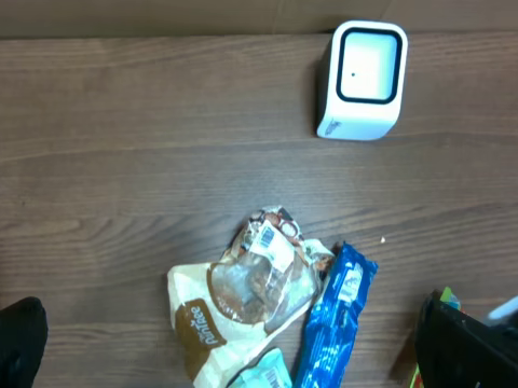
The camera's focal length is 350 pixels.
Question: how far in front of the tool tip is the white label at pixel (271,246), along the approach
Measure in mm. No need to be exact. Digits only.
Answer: 260

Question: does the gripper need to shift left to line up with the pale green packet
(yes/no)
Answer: no

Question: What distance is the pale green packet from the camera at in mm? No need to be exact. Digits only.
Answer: 386

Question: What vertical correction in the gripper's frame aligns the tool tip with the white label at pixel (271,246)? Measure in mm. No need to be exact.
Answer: 153 down

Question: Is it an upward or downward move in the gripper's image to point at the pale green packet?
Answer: down

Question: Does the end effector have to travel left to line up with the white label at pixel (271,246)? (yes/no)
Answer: no

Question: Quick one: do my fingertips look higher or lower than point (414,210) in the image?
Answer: lower

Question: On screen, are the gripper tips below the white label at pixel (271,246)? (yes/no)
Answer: yes

